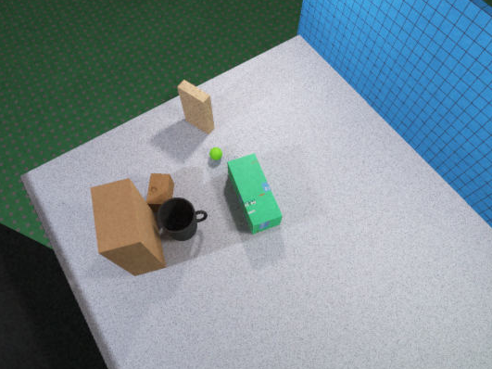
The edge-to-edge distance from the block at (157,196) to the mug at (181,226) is 0.9 centimetres.
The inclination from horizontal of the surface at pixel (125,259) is 90°.
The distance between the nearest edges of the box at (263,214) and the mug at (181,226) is 10.2 centimetres.
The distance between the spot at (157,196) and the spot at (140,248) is 23.4 centimetres.
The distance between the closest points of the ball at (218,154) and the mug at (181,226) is 18.2 centimetres.
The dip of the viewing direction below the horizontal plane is 64°.
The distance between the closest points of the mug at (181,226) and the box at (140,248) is 1.8 centimetres.
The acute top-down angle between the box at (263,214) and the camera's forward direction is 21°.
